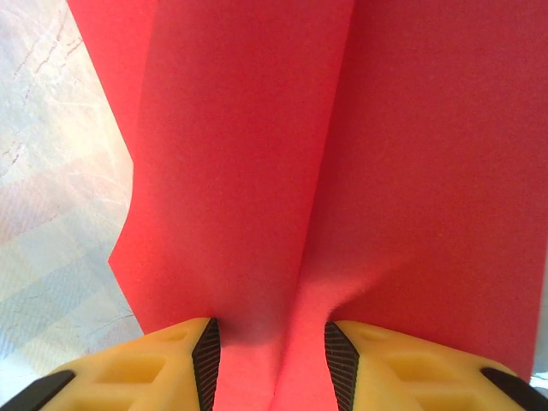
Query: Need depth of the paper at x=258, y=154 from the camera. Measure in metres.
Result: 0.075 m
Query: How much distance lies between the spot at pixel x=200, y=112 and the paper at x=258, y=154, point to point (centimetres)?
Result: 1.6 cm
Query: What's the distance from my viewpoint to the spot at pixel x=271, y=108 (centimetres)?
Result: 6.9 cm
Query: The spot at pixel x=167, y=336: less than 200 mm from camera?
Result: yes
